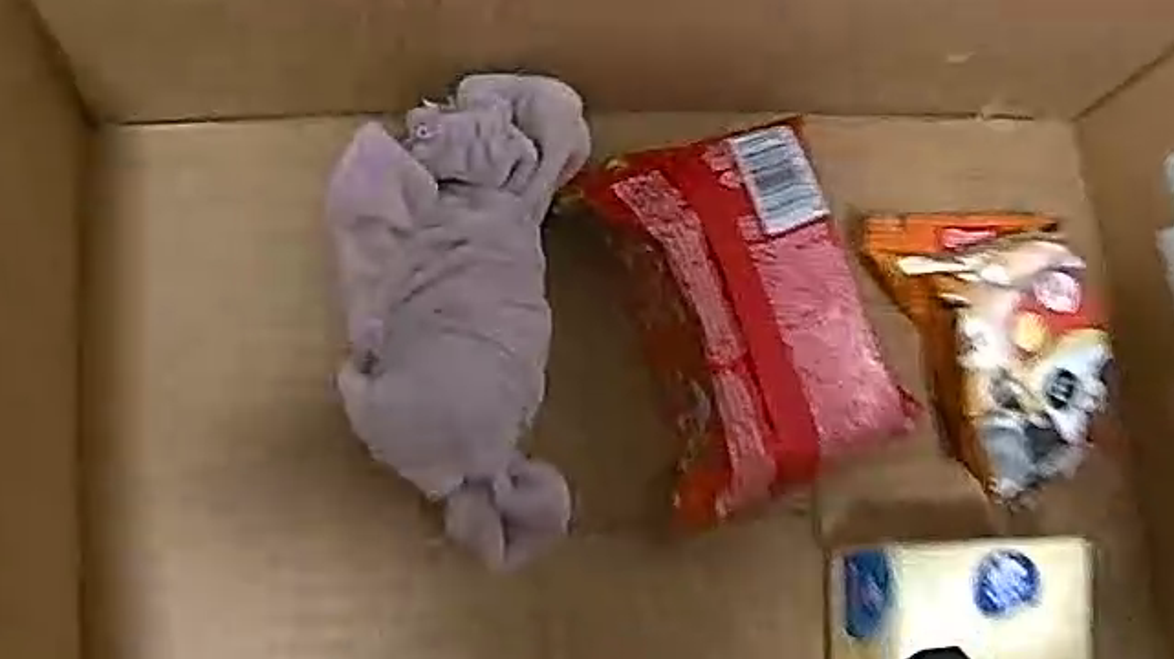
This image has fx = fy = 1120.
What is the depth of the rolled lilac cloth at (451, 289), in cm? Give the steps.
Actual span ≈ 10.8 cm
Edges: (442, 524), (460, 79)
Span in pixels = √((460 - 442)² + (524 - 79)²) = 445 px
Depth = focal length × actual span / span in pixels = 1120 × 10.8 / 445 = 27.2 cm
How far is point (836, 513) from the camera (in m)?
0.295
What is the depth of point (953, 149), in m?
0.322
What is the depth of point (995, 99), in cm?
31.3
